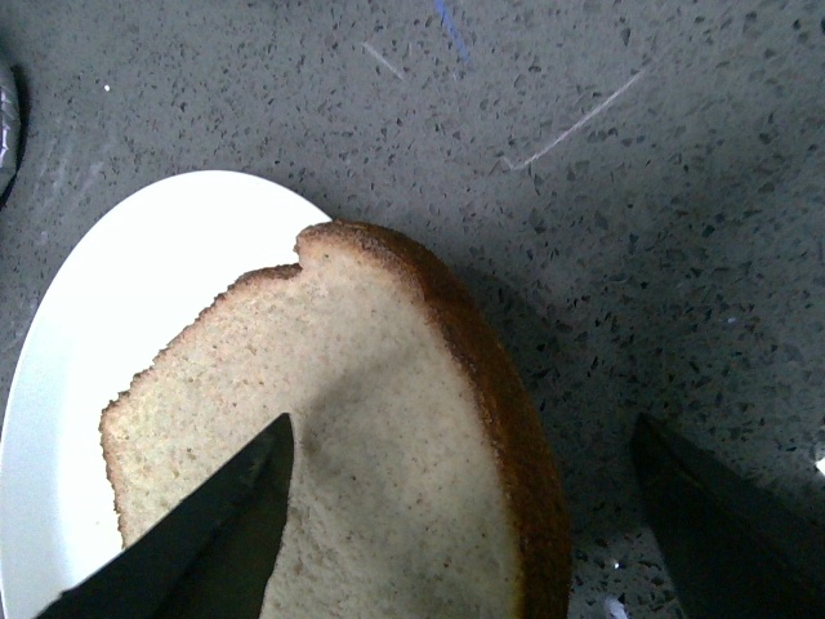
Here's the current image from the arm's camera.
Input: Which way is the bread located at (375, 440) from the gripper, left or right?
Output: Left
